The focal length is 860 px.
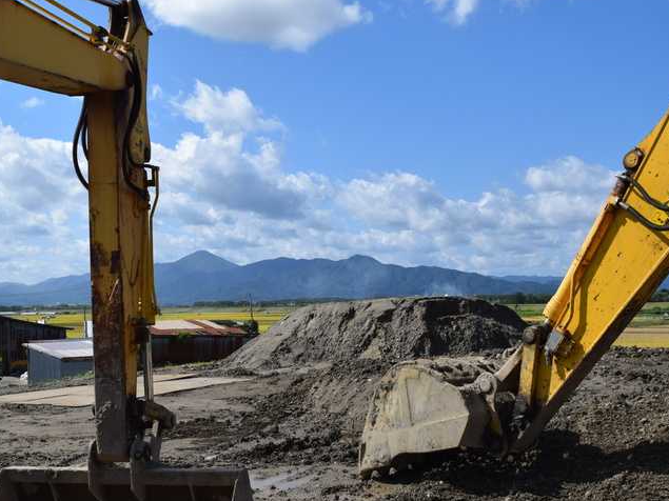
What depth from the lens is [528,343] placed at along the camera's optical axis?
24.2ft

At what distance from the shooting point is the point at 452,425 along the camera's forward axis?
7.60 metres

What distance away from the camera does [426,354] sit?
70.4 ft

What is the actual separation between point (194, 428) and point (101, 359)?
7.80 meters

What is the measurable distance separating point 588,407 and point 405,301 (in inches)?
564

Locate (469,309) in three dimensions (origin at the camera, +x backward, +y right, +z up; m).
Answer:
(-23.70, 3.72, -1.65)

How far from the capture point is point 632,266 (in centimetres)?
683

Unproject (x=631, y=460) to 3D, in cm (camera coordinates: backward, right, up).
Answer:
(-771, 267, -189)

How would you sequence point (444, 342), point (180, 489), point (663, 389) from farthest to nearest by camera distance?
point (444, 342) → point (663, 389) → point (180, 489)

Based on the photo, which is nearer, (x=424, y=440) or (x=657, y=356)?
(x=424, y=440)

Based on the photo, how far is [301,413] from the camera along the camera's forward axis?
14584mm

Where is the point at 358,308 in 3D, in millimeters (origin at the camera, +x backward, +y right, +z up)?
(-24808, 699, -1701)

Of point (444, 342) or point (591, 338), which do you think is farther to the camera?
point (444, 342)

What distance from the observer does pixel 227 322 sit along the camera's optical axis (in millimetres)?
47829

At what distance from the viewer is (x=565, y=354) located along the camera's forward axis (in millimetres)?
7138

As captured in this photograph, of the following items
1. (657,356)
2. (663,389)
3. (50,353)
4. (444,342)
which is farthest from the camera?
(50,353)

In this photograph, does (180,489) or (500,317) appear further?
(500,317)

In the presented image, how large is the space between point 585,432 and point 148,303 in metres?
4.96

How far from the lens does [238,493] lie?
5.74 m

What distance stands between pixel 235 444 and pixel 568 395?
5786 mm

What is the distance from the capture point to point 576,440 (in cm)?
858

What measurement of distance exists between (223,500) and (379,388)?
2.86 m

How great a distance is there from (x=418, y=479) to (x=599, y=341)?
7.77ft
